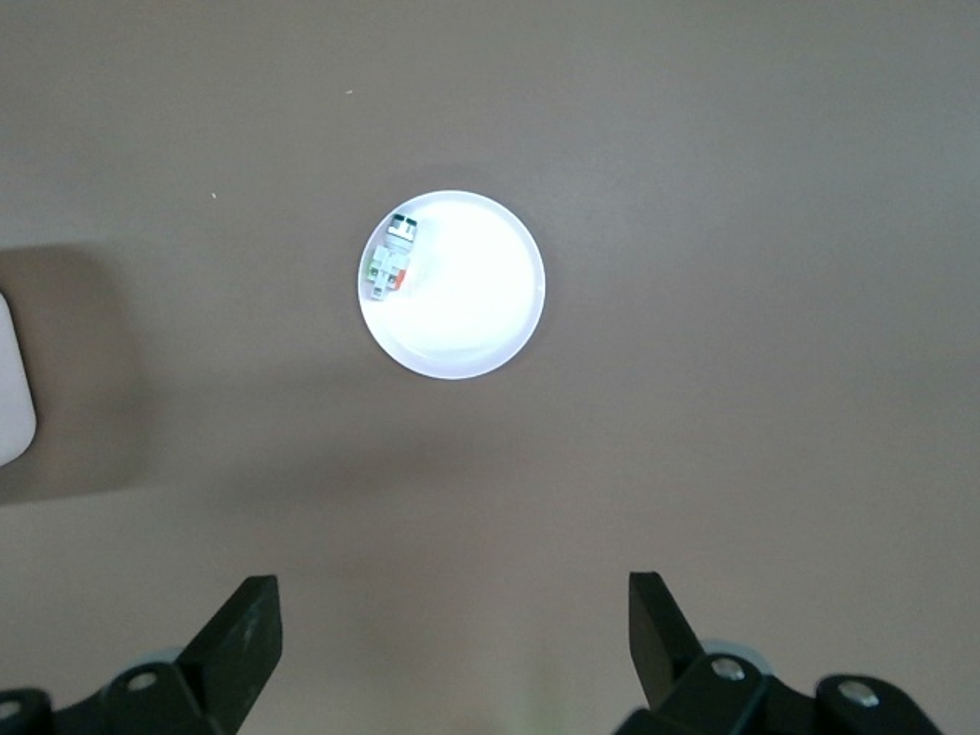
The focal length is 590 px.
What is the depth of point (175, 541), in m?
0.63
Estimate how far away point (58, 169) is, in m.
0.57
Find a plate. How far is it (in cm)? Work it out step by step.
Pixel: (464, 313)
Edges: (451, 192), (451, 378)
Span in the image = 378 - 192 = 186 px
Actual span ≈ 18.4 cm
Distance = focal length × actual span / span in the image = 590 × 18.4 / 186 = 58.4 cm
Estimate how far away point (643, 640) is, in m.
0.13
